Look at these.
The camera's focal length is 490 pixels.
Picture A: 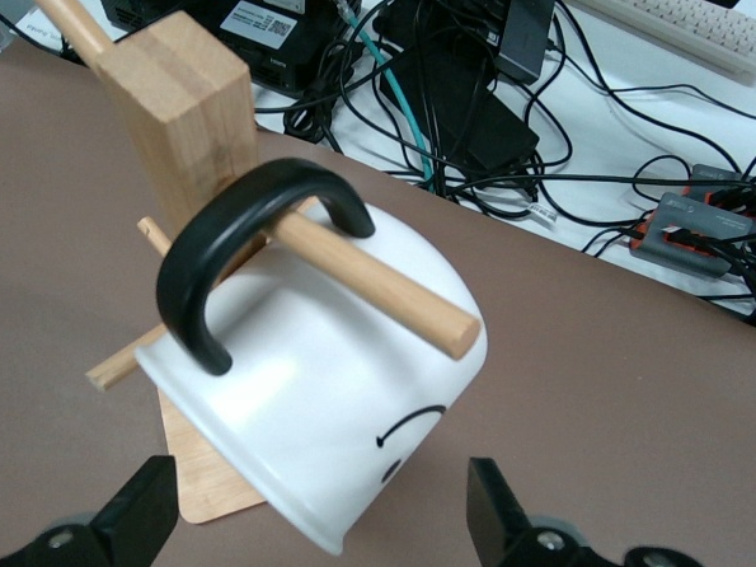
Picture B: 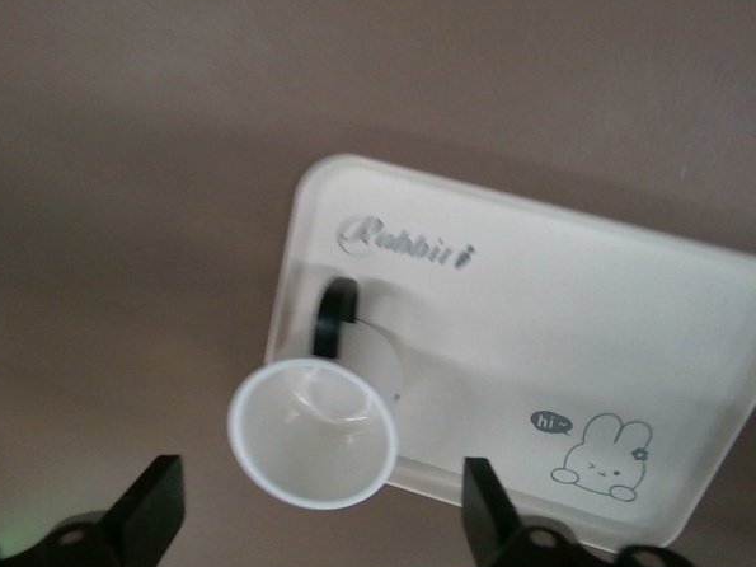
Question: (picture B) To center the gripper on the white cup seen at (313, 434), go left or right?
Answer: left

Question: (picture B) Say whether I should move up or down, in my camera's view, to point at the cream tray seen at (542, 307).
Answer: up

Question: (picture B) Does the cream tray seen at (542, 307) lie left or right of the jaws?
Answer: right

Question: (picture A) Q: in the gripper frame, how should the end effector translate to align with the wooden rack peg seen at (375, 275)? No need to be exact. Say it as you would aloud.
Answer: two centimetres to the right, seven centimetres up

